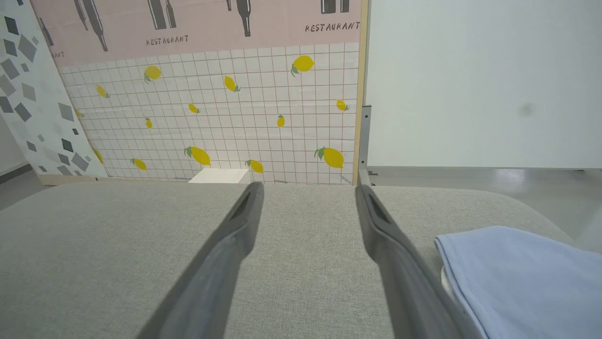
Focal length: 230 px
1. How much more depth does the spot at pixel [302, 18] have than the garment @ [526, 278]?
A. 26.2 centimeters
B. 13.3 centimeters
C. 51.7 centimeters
C.
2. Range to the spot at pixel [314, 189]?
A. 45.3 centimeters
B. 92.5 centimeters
A.
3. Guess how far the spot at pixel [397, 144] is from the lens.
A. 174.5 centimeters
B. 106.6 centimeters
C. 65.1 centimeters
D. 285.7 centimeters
B.
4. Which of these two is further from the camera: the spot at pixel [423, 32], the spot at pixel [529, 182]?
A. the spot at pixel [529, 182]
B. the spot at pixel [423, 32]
A.
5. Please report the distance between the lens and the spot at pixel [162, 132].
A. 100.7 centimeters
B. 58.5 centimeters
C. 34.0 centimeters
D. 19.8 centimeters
A.
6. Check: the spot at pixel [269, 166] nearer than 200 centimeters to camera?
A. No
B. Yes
B.
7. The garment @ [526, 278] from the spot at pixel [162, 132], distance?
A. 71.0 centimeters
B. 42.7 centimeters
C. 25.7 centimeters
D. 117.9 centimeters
D.
